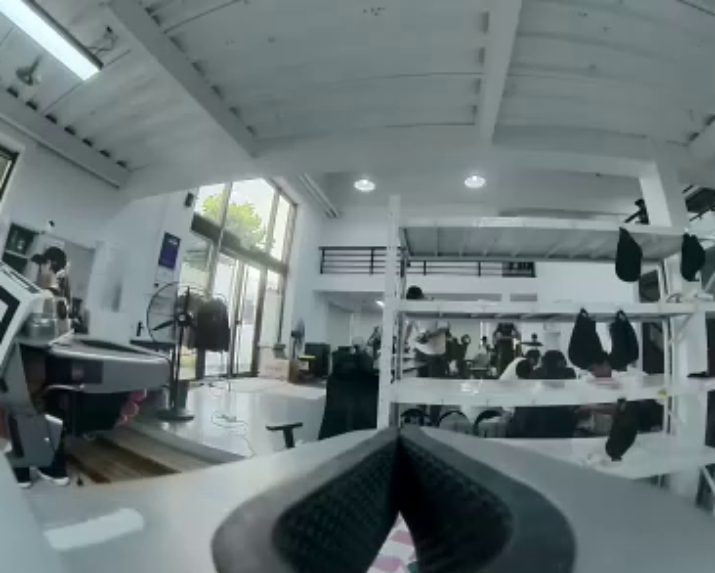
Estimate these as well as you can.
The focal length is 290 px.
Q: Out of the surface at (x=456, y=286) and the surface at (x=178, y=223), which one is the farther away?
A: surface at (x=456, y=286)
Q: Could you figure out which of the surface at (x=305, y=44) and the surface at (x=592, y=417) is farther away?
A: surface at (x=592, y=417)
Q: If you measured from the camera, would the surface at (x=174, y=409) or the surface at (x=588, y=36) be closer?
A: surface at (x=588, y=36)
Q: From the camera, how far is the surface at (x=378, y=220) (m)?
A: 6.45
Q: I need the actual distance from the surface at (x=456, y=286) to the surface at (x=592, y=417), not the on-screen one. Measure in m.
A: 4.42
